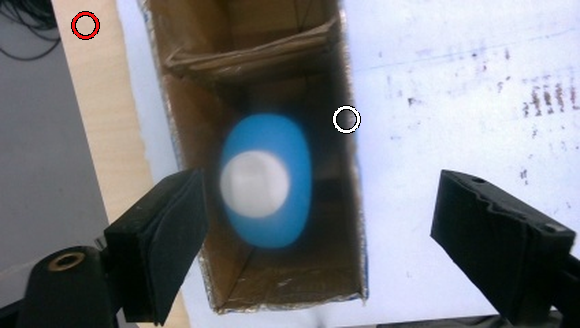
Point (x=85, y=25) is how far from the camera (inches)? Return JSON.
{"result_in": 13.7}
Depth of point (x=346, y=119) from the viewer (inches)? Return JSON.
{"result_in": 6.2}
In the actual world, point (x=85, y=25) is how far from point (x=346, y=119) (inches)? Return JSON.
{"result_in": 14.3}
